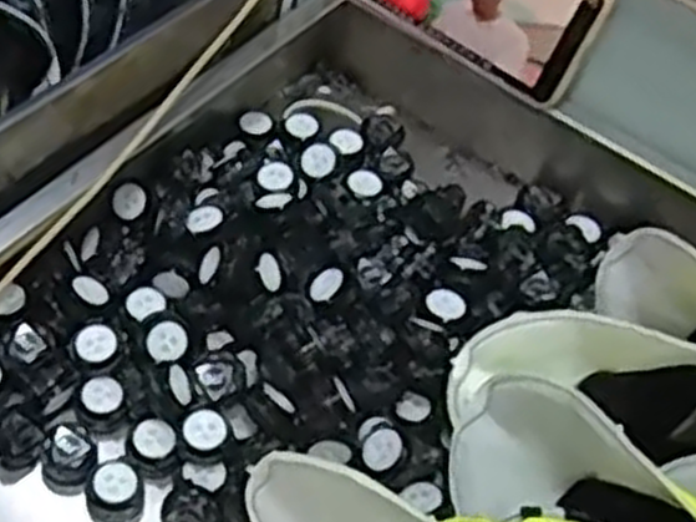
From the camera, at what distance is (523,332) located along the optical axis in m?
0.469

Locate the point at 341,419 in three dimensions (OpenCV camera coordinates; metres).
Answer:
(-0.005, 0.075, 0.482)

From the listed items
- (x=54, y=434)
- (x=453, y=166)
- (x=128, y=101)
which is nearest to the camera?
(x=54, y=434)

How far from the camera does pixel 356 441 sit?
0.474 meters

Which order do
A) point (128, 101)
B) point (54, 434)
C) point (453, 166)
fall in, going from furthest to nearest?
point (453, 166)
point (128, 101)
point (54, 434)

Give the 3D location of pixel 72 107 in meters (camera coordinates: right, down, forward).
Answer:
(-0.141, -0.079, 0.492)

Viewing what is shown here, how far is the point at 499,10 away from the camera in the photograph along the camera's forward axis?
0.570 meters

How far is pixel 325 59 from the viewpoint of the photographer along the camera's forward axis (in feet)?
2.225

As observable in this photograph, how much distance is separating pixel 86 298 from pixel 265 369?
9.7cm

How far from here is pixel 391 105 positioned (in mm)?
670

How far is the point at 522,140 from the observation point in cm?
64.8

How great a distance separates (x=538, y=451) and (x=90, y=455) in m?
0.203

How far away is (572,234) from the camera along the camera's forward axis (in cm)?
59.7

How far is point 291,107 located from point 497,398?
0.833ft

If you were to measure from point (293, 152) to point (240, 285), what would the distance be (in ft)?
0.442

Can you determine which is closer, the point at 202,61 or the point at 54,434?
the point at 54,434

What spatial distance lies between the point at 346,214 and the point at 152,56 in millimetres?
138

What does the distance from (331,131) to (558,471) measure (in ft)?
0.834

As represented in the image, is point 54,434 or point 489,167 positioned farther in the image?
point 489,167

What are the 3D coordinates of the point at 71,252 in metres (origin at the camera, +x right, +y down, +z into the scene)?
(-0.145, -0.004, 0.507)

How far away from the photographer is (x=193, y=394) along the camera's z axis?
475 mm

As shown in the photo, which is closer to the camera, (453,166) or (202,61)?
(202,61)

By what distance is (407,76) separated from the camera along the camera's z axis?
67.1cm
